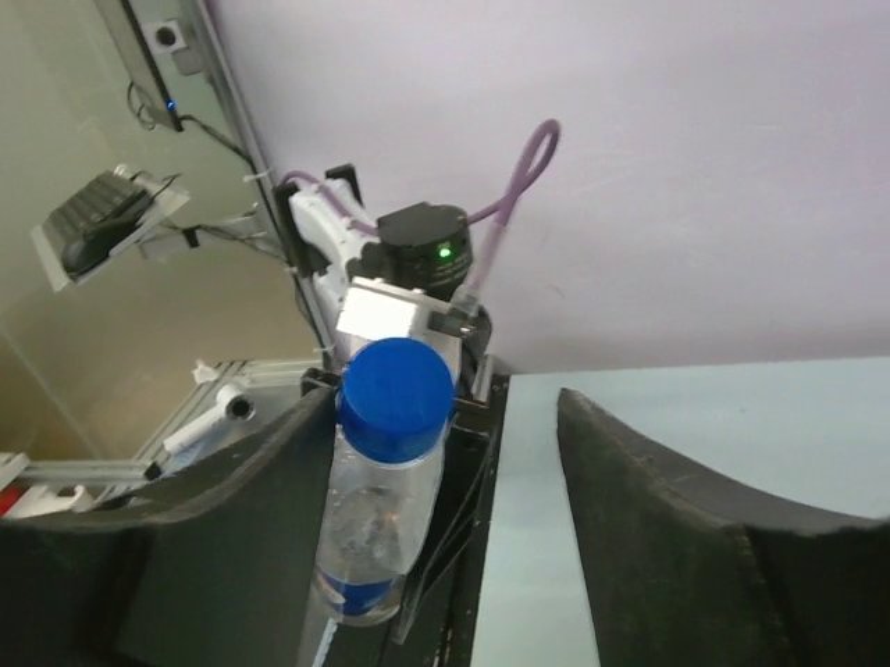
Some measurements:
**Could you work out how far sideways the hand must move to line up with the blue Pepsi label?
(A) 3.8 cm to the right (B) 3.8 cm to the left**
(B) 3.8 cm to the left

**Identify whether the blue cap is left or right of the gripper in the image.
(A) right (B) left**
(B) left

**How far from the camera would you say the blue cap is?
(A) 7.9 cm (B) 14.3 cm (C) 25.7 cm**
(B) 14.3 cm

